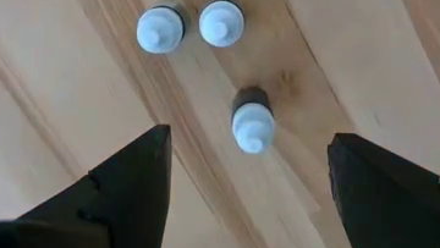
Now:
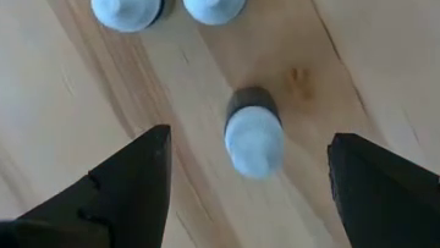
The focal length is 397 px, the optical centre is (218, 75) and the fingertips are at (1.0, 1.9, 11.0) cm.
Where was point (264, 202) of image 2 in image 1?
[262, 174]
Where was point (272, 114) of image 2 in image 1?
[266, 108]
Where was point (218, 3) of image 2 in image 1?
[226, 35]
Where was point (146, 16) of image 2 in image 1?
[174, 42]
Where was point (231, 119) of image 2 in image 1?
[236, 112]
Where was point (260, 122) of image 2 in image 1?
[258, 114]
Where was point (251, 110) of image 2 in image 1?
[250, 106]
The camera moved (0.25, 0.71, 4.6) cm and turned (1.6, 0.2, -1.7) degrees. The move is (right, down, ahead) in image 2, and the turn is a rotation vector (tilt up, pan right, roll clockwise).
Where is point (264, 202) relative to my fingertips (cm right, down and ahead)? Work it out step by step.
Same point in image 1: (262, 174)
Lens distortion: small
With the camera's turn undone = (262, 174) rotated by (-1.6, -0.2, 1.7) degrees = (258, 187)
Shift in y = 187 − 202 = -15 px
Pixels from centre = 187 − 75 = 112 px
Depth = (focal length × move down − pixels from centre × move ahead) ÷ shift = (397 × 0.71 − 112 × 4.6) ÷ (-15) = (281.87 − 515.2) ÷ (-15) = -233.33 ÷ (-15) = 15.6 cm
Right of the camera = (x − centre x) × depth ÷ focal length = (264 − 218) × 15.6 ÷ 397 = 1.8 cm
Down from the camera = (y − centre y) × depth ÷ focal length = (202 − 75) × 15.6 ÷ 397 = 5.0 cm
From the fingertips = (right, down, depth) − fingertips = (1.8, 5.0, 15.6) − (1.0, 1.9, 11.0) = (0.8, 3.1, 4.6) cm
Would the fingertips close on that exact spot? no
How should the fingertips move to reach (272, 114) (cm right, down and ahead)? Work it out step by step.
Same point in image 1: (266, 108)
Lens distortion: small
With the camera's turn undone = (266, 108) rotated by (-1.6, -0.2, 1.7) degrees = (264, 121)
Shift in x = 264 − 272 = -8 px, too small to triangulate
Depth ≈ 11.8 cm
Right of the camera = (x − centre x) × depth ÷ focal length = (272 − 218) × 11.8 ÷ 397 = 1.6 cm
Down from the camera = (y − centre y) × depth ÷ focal length = (114 − 75) × 11.8 ÷ 397 = 1.2 cm
From the fingertips = (right, down, depth) − fingertips = (1.6, 1.2, 11.8) − (1.0, 1.9, 11.0) = (0.6, -0.7, 0.8) cm
Would the fingertips close on that exact spot? maybe
